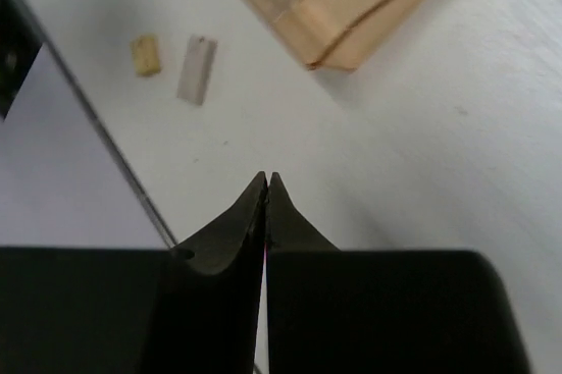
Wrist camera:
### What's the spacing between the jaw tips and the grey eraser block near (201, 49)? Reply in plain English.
Distance from the fingertips to the grey eraser block near (201, 49): 20.1 cm.

